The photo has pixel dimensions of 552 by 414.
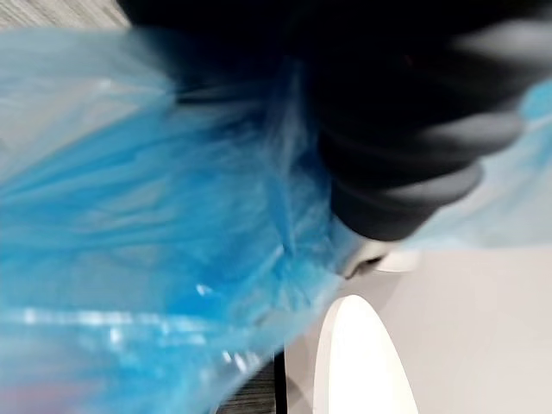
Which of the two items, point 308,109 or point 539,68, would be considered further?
point 308,109

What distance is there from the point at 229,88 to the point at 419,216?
7.0 cm

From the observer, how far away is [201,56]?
2.76 inches

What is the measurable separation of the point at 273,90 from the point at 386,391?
2.174ft

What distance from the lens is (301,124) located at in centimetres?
8.1

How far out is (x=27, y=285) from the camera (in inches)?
6.99

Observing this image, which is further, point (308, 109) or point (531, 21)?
point (308, 109)

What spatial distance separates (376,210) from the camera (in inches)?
3.13

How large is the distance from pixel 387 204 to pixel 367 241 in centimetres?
2.8

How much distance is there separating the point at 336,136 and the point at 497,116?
31 millimetres

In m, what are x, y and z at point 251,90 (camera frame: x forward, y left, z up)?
(0.080, 0.010, 0.038)

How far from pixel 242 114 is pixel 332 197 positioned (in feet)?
0.145

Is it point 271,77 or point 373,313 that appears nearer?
point 271,77

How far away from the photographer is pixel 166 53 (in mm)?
72

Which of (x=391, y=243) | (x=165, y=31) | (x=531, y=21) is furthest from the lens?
(x=391, y=243)

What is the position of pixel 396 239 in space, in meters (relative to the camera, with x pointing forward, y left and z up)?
(0.091, -0.039, -0.009)

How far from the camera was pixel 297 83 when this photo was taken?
66mm

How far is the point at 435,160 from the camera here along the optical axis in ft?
0.184

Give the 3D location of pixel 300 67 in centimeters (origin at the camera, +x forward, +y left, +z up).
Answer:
(6.1, -0.4, 3.5)

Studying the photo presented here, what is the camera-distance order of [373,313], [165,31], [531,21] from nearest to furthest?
[531,21]
[165,31]
[373,313]

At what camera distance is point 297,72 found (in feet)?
0.206

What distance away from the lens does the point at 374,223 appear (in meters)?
0.086
